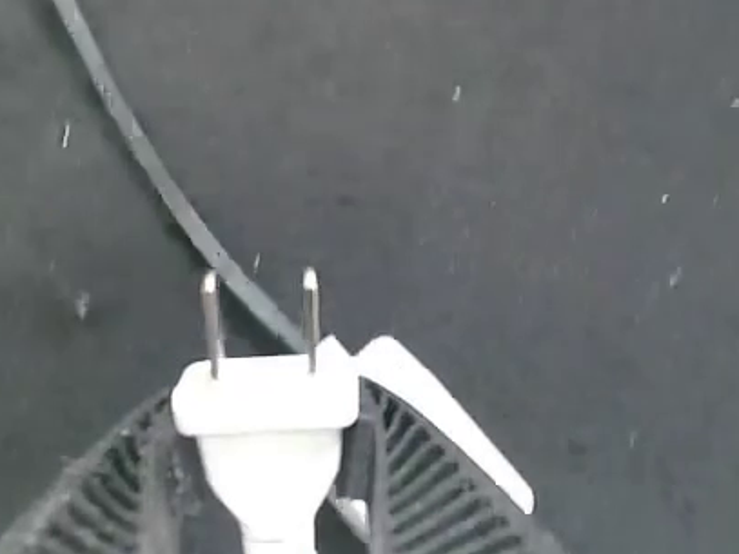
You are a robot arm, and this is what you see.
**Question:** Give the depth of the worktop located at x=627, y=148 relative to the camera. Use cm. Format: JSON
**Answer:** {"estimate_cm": 23.3}

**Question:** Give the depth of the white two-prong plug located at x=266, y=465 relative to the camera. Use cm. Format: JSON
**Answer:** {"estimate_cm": 11.2}

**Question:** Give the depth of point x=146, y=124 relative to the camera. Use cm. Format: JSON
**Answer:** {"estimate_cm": 19.2}

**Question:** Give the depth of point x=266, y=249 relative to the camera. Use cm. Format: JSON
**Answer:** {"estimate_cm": 19.4}

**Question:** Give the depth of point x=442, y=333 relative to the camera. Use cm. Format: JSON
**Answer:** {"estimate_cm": 20.2}

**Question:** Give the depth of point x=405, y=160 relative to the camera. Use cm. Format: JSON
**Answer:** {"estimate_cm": 21.0}

